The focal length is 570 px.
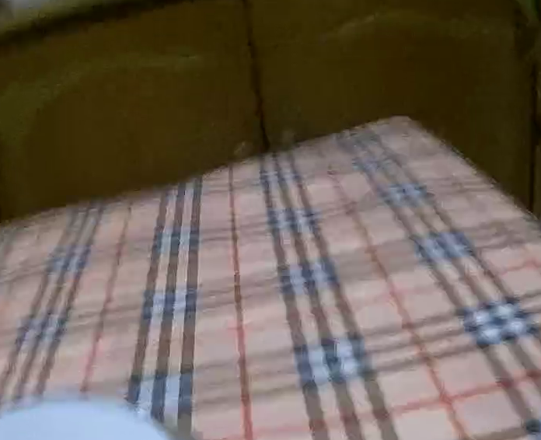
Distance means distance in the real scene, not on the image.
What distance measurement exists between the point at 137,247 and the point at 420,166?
0.277m

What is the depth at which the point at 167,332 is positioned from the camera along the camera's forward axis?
0.372 m

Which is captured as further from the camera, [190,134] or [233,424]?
[190,134]

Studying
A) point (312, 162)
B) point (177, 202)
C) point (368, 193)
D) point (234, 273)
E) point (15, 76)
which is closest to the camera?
point (234, 273)

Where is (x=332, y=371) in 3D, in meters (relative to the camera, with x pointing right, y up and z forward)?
(0.034, -0.082, 0.306)

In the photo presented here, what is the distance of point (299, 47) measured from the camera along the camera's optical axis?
0.702 m

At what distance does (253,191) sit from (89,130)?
0.286m

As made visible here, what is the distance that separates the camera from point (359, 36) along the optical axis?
69.9 cm

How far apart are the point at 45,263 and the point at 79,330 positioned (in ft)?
0.444

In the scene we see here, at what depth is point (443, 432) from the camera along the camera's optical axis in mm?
249

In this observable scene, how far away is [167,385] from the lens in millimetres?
319

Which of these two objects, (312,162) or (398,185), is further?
(312,162)

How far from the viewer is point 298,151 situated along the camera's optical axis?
0.658 m

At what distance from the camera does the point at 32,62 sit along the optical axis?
687 mm

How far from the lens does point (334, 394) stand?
0.288 metres

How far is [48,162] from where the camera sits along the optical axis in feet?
2.417

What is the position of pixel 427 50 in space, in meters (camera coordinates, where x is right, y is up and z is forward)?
(0.192, 0.225, 0.708)

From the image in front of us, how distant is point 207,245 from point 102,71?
348 millimetres

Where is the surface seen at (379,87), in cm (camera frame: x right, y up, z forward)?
(13.4, 17.4, 72.4)

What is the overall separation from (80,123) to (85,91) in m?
0.044

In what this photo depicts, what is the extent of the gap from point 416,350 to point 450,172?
0.865 feet

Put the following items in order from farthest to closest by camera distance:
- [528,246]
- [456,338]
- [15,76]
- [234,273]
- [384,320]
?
[15,76] > [234,273] > [528,246] > [384,320] > [456,338]

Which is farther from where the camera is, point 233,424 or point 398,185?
point 398,185
